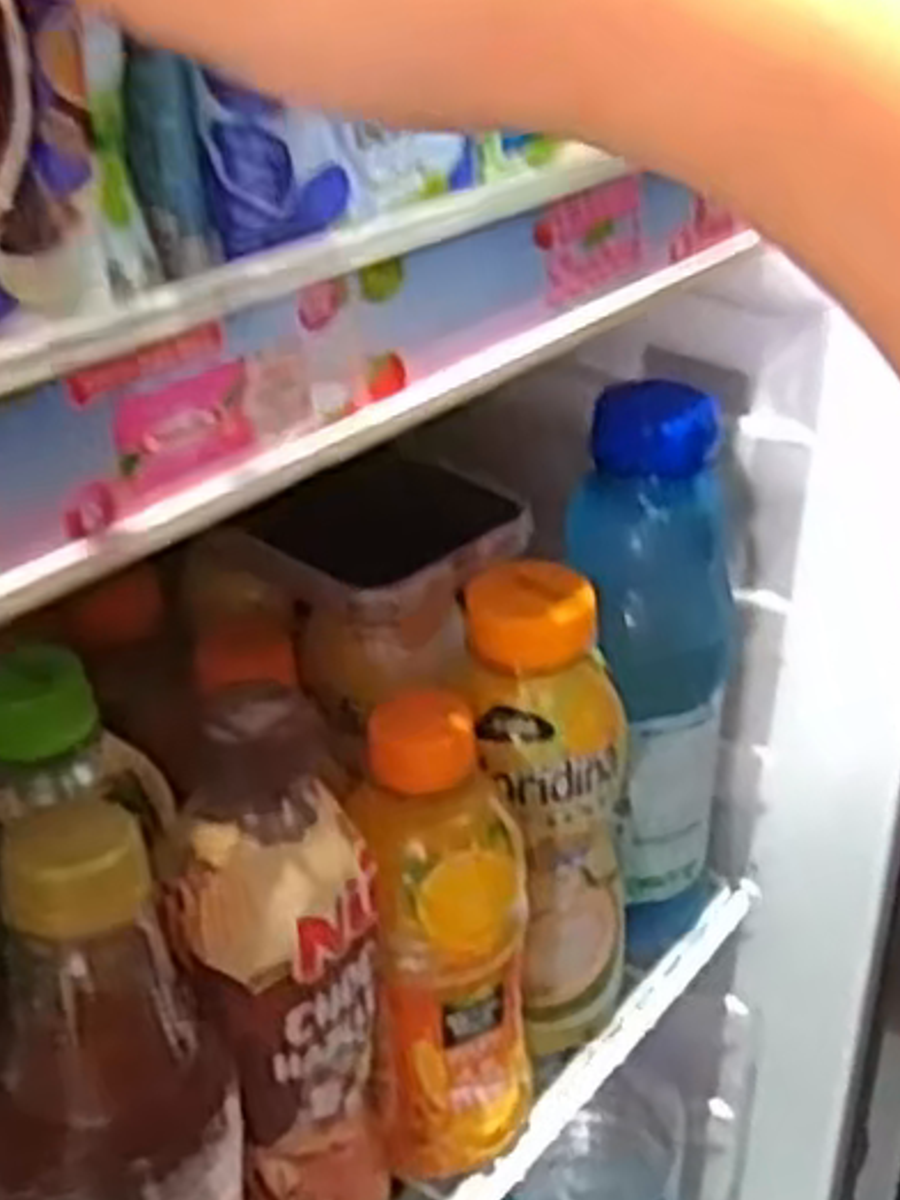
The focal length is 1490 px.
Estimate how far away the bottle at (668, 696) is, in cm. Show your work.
Edge pixels: (627, 379), (669, 946)
Physical span: about 20.4 cm
Apparent span = sqrt((669 - 627)^2 + (946 - 379)^2) = 569 px
Depth = focal length * physical span / apparent span = 1490 * 20.4 / 569 = 53.4 cm
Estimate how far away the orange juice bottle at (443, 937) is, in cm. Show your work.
Edge pixels: (424, 689), (470, 1175)
Physical span: about 14.9 cm
Apparent span = sqrt((470 - 424)^2 + (1175 - 689)^2) = 488 px
Depth = focal length * physical span / apparent span = 1490 * 14.9 / 488 = 45.5 cm
